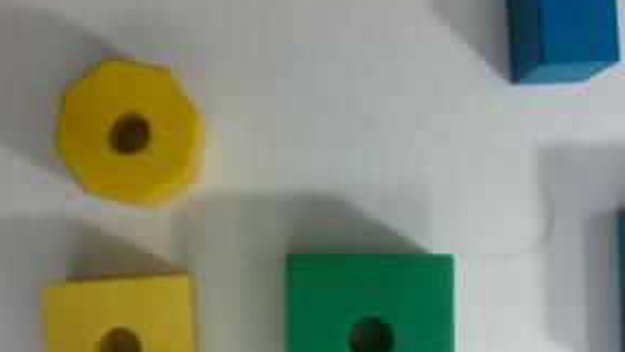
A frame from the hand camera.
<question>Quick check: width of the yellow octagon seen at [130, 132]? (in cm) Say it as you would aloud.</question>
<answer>five centimetres</answer>
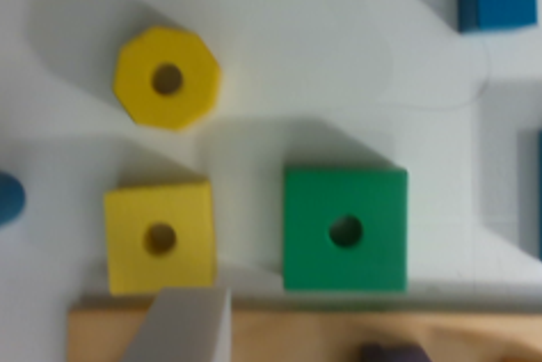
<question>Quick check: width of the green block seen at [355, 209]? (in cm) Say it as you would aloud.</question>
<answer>six centimetres</answer>
